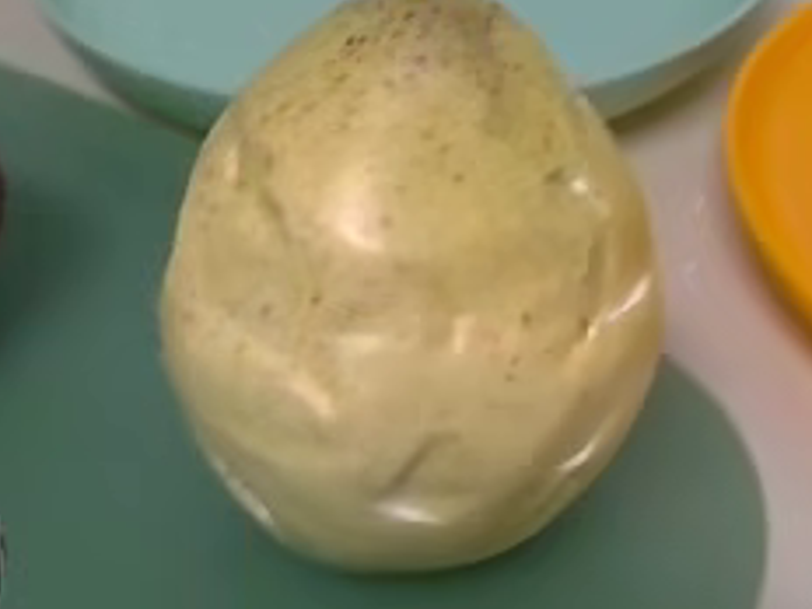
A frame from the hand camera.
how wide the pale yellow pear located at (x=414, y=327) is?
2.8 in

Looking at this photo, what's the depth of the pale yellow pear located at (x=414, y=327)?
6.8 in

